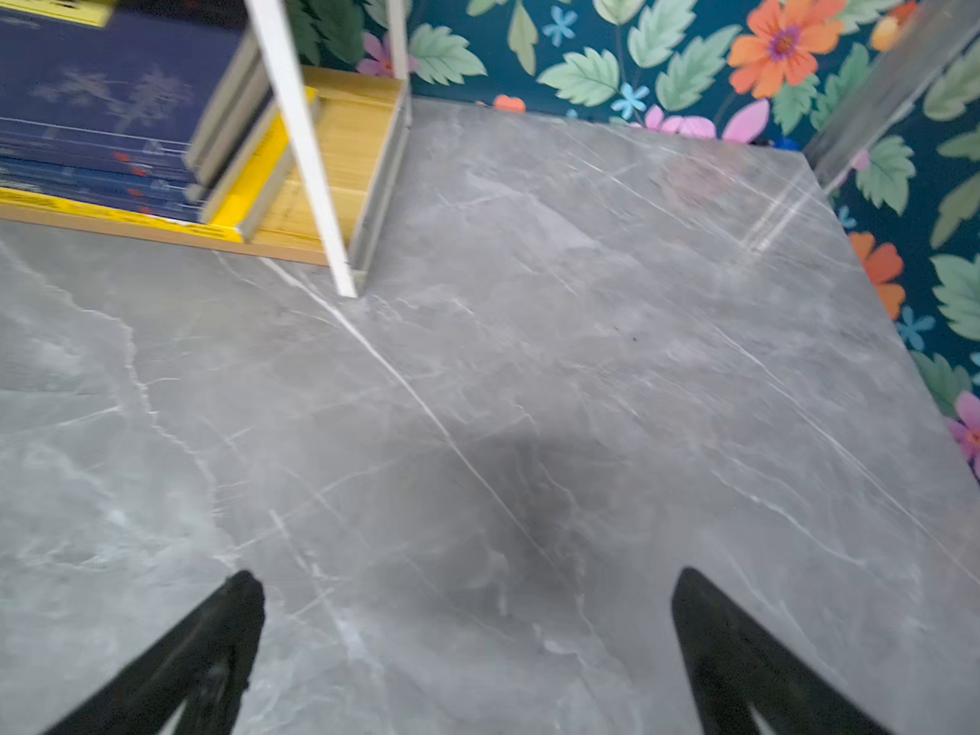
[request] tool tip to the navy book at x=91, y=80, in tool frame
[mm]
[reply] 206 left, 111 up and 212 forward
